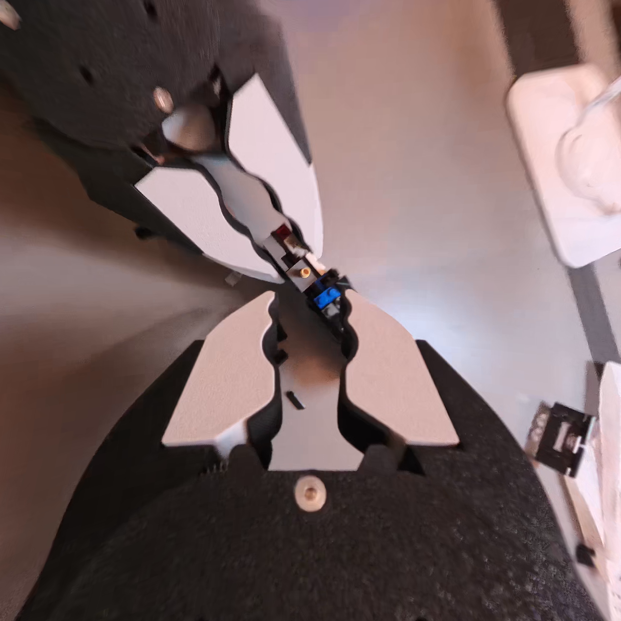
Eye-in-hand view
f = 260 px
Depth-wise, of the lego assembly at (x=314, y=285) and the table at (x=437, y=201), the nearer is the lego assembly.
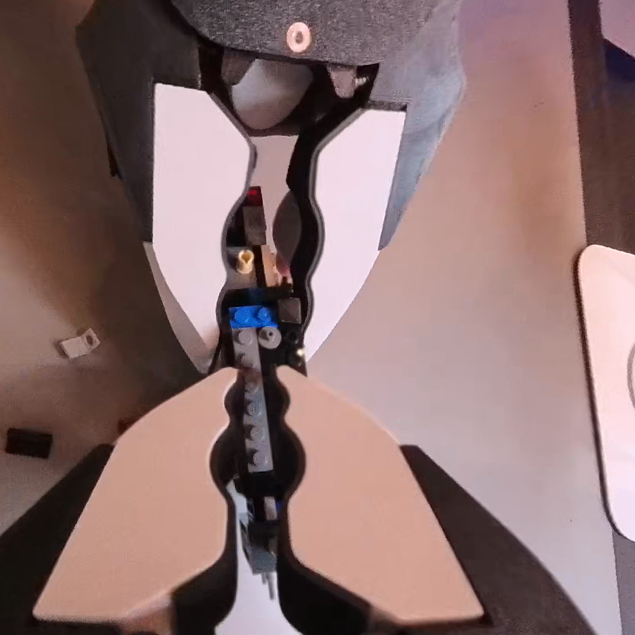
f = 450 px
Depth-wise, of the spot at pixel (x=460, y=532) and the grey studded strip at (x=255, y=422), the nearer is the spot at pixel (x=460, y=532).
